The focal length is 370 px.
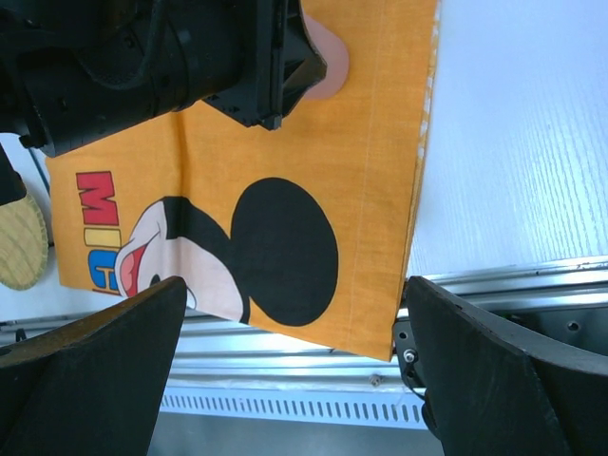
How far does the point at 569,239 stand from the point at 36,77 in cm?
36.3

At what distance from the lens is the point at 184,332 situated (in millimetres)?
495

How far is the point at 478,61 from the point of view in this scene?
0.309 metres

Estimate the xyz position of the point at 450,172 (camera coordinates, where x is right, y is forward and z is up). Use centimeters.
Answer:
(13.1, 33.1, 5.2)

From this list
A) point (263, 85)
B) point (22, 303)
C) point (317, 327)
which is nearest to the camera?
point (263, 85)

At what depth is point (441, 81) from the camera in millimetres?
323

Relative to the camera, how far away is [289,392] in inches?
17.24

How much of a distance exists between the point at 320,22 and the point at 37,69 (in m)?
0.286

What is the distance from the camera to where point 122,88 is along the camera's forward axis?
156 mm

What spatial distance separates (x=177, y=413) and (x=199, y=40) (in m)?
0.515

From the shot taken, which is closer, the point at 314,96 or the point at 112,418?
the point at 112,418

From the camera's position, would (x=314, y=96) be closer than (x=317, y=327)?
Yes

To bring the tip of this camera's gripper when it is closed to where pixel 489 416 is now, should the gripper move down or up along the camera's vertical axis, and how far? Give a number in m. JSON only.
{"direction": "down", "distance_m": 0.023}

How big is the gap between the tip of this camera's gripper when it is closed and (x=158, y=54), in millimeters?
116

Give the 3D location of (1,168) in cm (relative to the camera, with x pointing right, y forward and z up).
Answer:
(-11.4, 13.8, 2.3)

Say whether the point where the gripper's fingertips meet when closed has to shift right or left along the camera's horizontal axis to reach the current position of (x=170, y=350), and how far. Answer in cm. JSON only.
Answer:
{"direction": "left", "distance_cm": 4.4}

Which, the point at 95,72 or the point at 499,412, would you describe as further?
the point at 95,72

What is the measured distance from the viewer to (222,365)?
47.7 cm

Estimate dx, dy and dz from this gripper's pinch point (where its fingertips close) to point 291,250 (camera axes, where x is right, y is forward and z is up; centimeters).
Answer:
(-1.0, 25.9, -0.1)

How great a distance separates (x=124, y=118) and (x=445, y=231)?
0.278 m

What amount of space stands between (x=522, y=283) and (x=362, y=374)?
18.3cm

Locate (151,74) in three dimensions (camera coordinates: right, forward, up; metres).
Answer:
(-0.067, 0.163, 0.069)

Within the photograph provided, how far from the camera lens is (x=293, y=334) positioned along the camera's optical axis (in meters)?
0.423

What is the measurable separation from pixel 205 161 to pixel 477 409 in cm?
39.7

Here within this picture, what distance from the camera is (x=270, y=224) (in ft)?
1.357

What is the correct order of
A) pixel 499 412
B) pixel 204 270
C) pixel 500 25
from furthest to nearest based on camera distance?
pixel 204 270 → pixel 500 25 → pixel 499 412

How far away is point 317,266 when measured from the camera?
1.304ft
